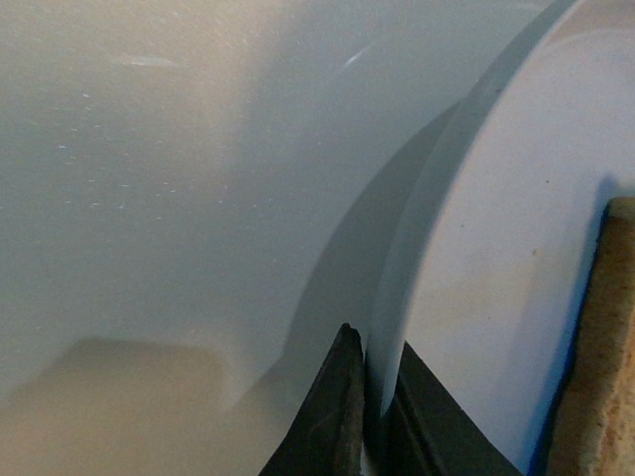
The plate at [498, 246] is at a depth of 119 mm.
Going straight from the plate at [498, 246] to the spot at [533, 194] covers 18 mm.
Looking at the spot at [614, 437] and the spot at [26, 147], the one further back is the spot at [614, 437].
